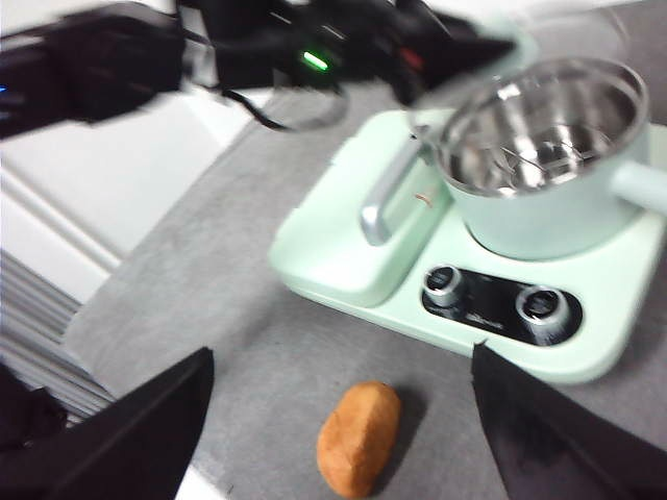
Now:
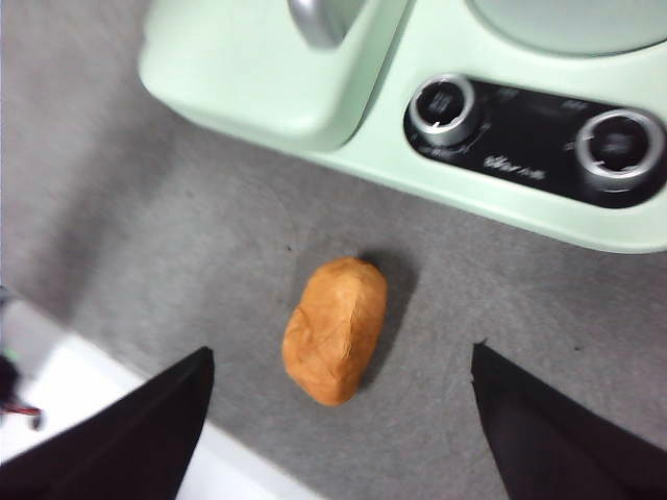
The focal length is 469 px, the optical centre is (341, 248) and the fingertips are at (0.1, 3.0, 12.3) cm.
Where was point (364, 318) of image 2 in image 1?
[379, 421]
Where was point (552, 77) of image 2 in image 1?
[510, 271]
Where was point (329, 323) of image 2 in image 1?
[353, 421]
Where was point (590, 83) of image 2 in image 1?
[529, 275]
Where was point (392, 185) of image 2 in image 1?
[410, 333]
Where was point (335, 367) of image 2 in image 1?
[351, 454]
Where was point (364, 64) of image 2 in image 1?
[399, 255]
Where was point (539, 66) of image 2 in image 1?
[503, 264]
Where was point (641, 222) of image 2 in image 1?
[561, 355]
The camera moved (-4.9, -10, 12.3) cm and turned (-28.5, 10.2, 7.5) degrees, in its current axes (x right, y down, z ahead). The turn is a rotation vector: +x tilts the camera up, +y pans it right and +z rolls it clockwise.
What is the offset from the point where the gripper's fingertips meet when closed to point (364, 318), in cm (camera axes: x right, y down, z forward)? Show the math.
In image 1: (379, 421)
Lens distortion: small
With the camera's turn undone = (379, 421) rotated by (28.5, -10.2, -7.5) degrees = (300, 179)
Disparity in y = 179 − 318 = -139 px
Pixels from centre = 179 − 248 = -69 px
Depth = (focal length × move down − pixels from centre × move ahead) ÷ disparity = (469 × (-10) − (-69) × 12.3) ÷ (-139) = (-4690 − (-848.7)) ÷ (-139) = -3841.3 ÷ (-139) = 27.6 cm
Right of the camera = (x − centre x) × depth ÷ focal length = (364 − 341) × 27.6 ÷ 469 = 1.4 cm
Down from the camera = (y − centre y) × depth ÷ focal length = (318 − 248) × 27.6 ÷ 469 = 4.1 cm
Offset = (right, down, depth) − fingertips = (1.4, 4.1, 27.6) − (0.1, 3.0, 12.3) = (1.3, 1.1, 15.3) cm
Between the fingers? no
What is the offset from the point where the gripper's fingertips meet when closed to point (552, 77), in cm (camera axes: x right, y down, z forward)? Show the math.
In image 1: (510, 271)
Lens distortion: small
With the camera's turn undone = (510, 271) rotated by (28.5, -10.2, -7.5) degrees = (418, 8)
Disparity in x = 418 − 552 = -134 px
Pixels from centre = 418 − 341 = 77 px
Depth = (focal length × move right − pixels from centre × move ahead) ÷ disparity = (469 × (-4.9) − 77 × 12.3) ÷ (-134) = (-2298.1 − 947.1) ÷ (-134) = -3245.2 ÷ (-134) = 24.2 cm
Right of the camera = (x − centre x) × depth ÷ focal length = (552 − 341) × 24.2 ÷ 469 = 10.9 cm
Down from the camera = (y − centre y) × depth ÷ focal length = (77 − 248) × 24.2 ÷ 469 = -8.8 cm
Offset = (right, down, depth) − fingertips = (10.9, -8.8, 24.2) − (0.1, 3.0, 12.3) = (10.8, -11.8, 11.9) cm
Between the fingers? no
